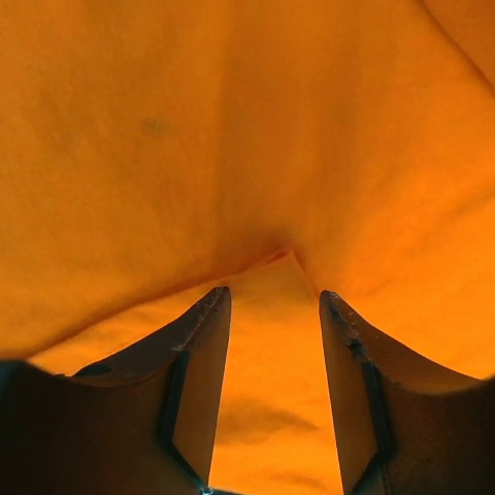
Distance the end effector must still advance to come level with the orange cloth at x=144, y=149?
approx. 0.032 metres
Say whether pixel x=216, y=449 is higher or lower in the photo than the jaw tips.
lower
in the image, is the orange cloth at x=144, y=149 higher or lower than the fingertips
higher
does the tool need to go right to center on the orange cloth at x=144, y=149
no
